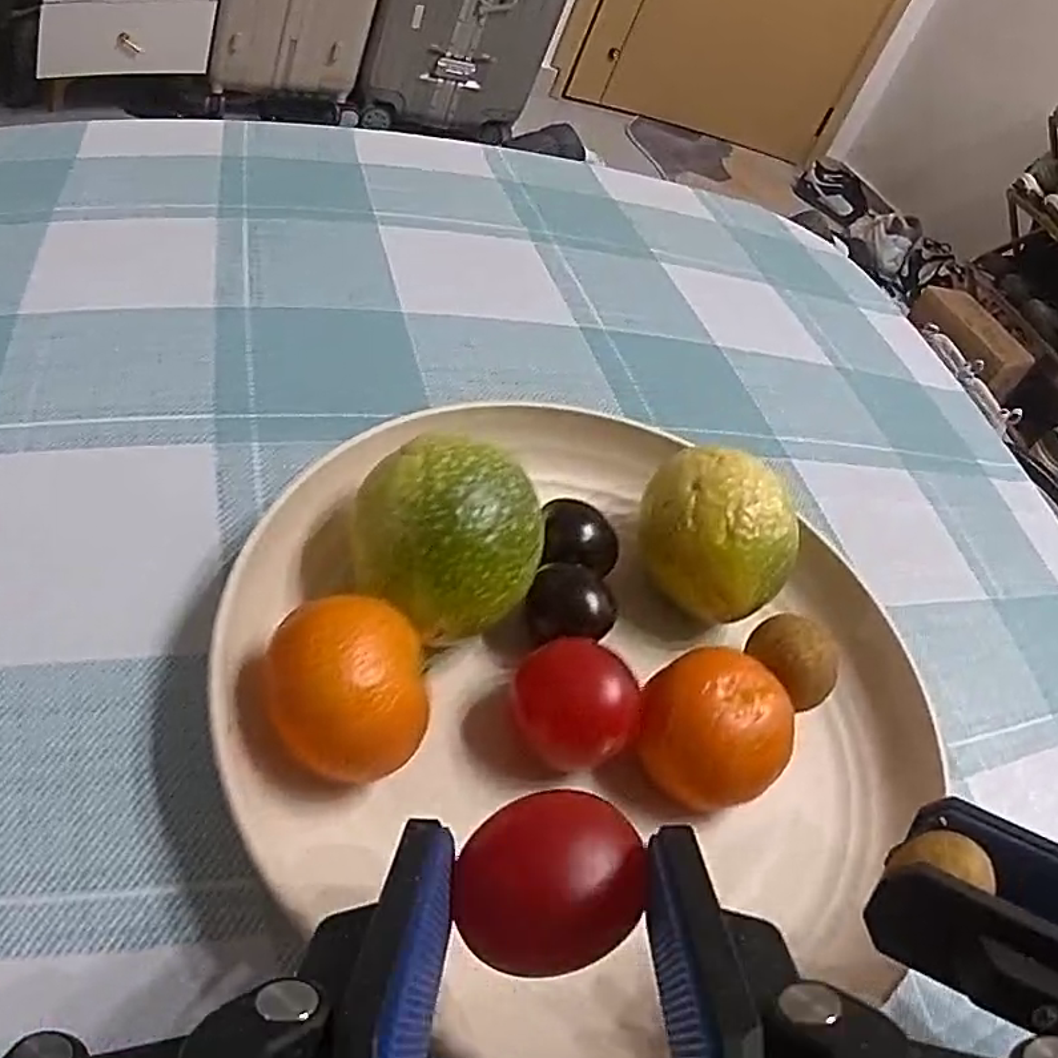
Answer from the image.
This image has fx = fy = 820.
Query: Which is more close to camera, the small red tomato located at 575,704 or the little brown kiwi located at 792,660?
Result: the small red tomato
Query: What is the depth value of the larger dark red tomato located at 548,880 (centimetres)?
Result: 11.7cm
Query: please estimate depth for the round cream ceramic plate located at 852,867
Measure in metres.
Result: 0.230m
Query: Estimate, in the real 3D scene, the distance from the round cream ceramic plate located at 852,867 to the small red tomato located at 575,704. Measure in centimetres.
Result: 10.4cm
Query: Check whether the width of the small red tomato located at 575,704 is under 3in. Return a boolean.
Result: true
